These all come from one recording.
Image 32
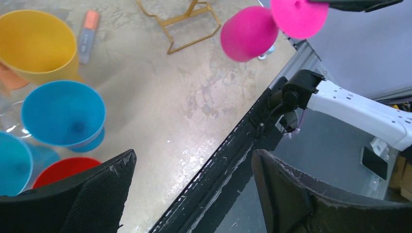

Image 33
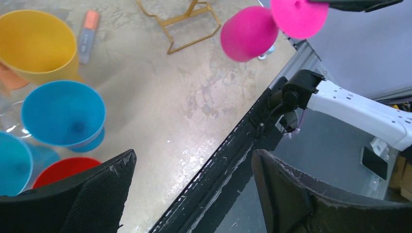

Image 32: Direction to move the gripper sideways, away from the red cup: right.
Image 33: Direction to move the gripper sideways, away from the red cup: right.
